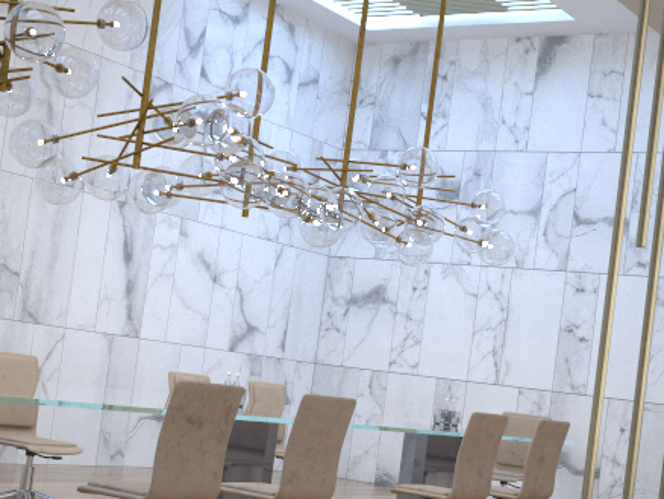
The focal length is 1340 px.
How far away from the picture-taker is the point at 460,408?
14341 mm

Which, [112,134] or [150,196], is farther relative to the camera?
[112,134]

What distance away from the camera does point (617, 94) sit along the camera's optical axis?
1389 centimetres

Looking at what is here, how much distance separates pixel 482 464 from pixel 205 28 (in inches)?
258

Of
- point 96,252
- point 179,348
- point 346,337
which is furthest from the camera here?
point 346,337

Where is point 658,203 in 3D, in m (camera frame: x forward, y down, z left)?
(3.17, -0.11, -0.77)

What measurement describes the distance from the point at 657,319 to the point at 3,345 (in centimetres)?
628

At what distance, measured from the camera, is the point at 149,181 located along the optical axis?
8398 millimetres

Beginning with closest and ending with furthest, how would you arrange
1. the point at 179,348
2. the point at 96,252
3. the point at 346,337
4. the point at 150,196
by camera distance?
the point at 150,196, the point at 96,252, the point at 179,348, the point at 346,337

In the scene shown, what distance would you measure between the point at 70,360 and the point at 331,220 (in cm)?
491

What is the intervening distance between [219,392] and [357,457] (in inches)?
350

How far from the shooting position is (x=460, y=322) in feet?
47.6

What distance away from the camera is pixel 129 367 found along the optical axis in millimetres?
12929

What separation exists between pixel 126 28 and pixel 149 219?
5913 millimetres

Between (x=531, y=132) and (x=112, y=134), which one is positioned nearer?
(x=112, y=134)

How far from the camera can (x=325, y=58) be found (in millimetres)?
15358

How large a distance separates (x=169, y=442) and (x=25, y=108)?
2.41m

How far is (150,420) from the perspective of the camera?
13.2 meters

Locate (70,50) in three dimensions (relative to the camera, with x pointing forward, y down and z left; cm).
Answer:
(751, -109, 144)

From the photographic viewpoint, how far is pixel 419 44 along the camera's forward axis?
15.3m

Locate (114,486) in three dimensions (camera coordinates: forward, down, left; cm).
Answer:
(626, 111, 102)

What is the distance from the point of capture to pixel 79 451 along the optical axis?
870 cm

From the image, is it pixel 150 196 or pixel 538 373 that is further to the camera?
pixel 538 373
